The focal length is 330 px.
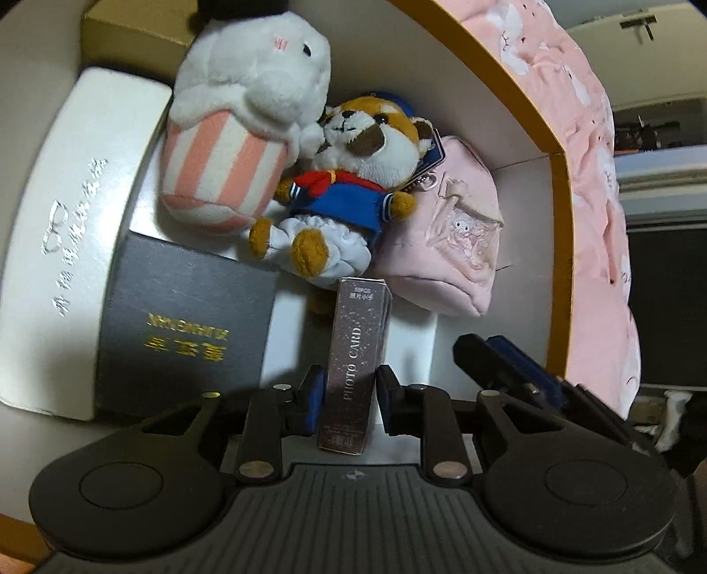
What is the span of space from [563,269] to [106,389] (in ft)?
0.859

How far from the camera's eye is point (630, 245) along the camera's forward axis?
1.429 metres

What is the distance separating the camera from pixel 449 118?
192 mm

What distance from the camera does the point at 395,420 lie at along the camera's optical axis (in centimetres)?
10.1

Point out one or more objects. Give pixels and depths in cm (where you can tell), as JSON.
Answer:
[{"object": "striped plush", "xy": [239, 133], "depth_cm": 11.4}, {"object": "white case", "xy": [66, 230]}, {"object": "upright card box", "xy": [356, 353], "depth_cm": 14.1}, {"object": "fox plush", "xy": [354, 177], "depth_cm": 16.0}, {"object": "dark book", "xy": [186, 318], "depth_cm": 12.5}]

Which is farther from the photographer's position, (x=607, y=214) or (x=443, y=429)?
(x=607, y=214)

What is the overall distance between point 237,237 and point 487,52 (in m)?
0.171

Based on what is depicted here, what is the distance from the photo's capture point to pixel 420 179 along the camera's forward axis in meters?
0.179

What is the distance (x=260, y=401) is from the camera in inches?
3.61

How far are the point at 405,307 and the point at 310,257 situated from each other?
12.2cm

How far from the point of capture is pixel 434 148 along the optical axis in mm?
180

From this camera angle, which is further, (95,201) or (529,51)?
(529,51)

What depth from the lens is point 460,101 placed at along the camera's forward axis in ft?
0.567

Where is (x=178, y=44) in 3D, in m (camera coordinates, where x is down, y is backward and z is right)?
(-0.107, -0.095, -0.075)

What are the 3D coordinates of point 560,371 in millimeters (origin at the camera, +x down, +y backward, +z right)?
(49, -175, 131)

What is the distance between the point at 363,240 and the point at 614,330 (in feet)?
0.985

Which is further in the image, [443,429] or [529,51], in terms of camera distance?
[529,51]

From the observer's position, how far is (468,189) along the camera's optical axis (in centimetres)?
19.6
